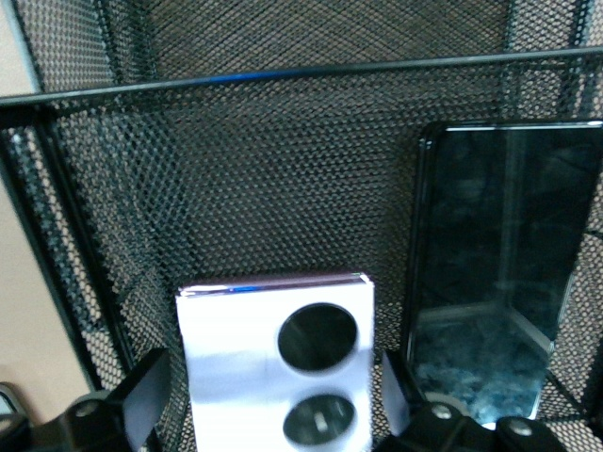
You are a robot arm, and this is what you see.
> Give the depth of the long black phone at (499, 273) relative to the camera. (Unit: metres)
0.151
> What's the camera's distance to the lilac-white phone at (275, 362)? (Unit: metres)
0.155
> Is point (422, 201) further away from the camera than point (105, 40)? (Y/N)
N
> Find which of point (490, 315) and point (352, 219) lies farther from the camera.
point (352, 219)
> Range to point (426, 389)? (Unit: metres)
0.171
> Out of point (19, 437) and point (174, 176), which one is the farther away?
point (174, 176)
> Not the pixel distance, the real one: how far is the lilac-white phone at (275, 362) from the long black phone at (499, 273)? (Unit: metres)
0.101
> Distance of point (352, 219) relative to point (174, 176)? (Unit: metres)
0.134
